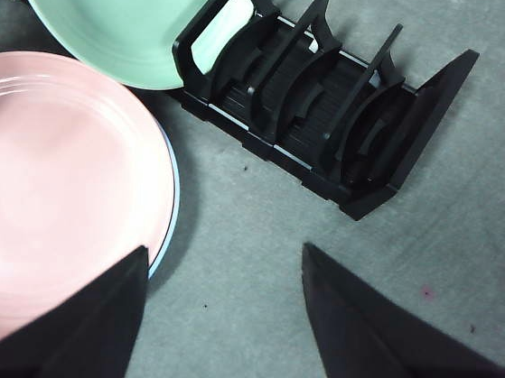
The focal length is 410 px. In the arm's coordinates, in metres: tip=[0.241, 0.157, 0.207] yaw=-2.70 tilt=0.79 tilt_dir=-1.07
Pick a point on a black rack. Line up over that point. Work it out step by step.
Black rack: pixel (337, 118)
Spot straight below the gripper: (236, 306)
Gap right in the image ~ 0.065 m
Gap up in the image ~ 0.104 m
Image right, in the arm's axes = (cos(yaw), sin(yaw)) = (cos(-2.70), sin(-2.70)) = (-0.904, -0.427)
Image up, in the arm's axes = (-sin(yaw), cos(yaw)) = (0.427, -0.904)
Move = gap right * image right + gap up * image up = 0.065 * (-0.904, -0.427) + 0.104 * (0.427, -0.904) = (-0.014, -0.122) m
Target = tip + move = (0.241, 0.157) + (-0.014, -0.122) = (0.227, 0.035) m
Distance to move = sqrt((-0.014)**2 + (-0.122)**2) = 0.123 m
Lined up before moving (within 0.02 m)? 0.123 >= 0.02, so no
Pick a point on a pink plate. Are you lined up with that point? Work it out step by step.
Pink plate: pixel (50, 179)
Spot straight below the gripper: (236, 306)
Gap right in the image ~ -0.144 m
Gap up in the image ~ 0.090 m
Image right, in the arm's axes = (cos(yaw), sin(yaw)) = (cos(-2.70), sin(-2.70)) = (-0.904, -0.427)
Image up, in the arm's axes = (-sin(yaw), cos(yaw)) = (0.427, -0.904)
Move = gap right * image right + gap up * image up = -0.144 * (-0.904, -0.427) + 0.090 * (0.427, -0.904) = (0.169, -0.020) m
Target = tip + move = (0.241, 0.157) + (0.169, -0.020) = (0.410, 0.137) m
Distance to move = sqrt(0.169**2 + (-0.020)**2) = 0.170 m
Lined up (within 0.02 m)? 0.170 >= 0.02, so no
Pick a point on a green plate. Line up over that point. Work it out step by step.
Green plate: pixel (116, 3)
Spot straight below the gripper: (236, 306)
Gap right in the image ~ -0.086 m
Gap up in the image ~ 0.204 m
Image right, in the arm's axes = (cos(yaw), sin(yaw)) = (cos(-2.70), sin(-2.70)) = (-0.904, -0.427)
Image up, in the arm's axes = (-sin(yaw), cos(yaw)) = (0.427, -0.904)
Move = gap right * image right + gap up * image up = -0.086 * (-0.904, -0.427) + 0.204 * (0.427, -0.904) = (0.165, -0.148) m
Target = tip + move = (0.241, 0.157) + (0.165, -0.148) = (0.406, 0.009) m
Distance to move = sqrt(0.165**2 + (-0.148)**2) = 0.222 m
Lined up before moving (within 0.02 m)? 0.222 >= 0.02, so no
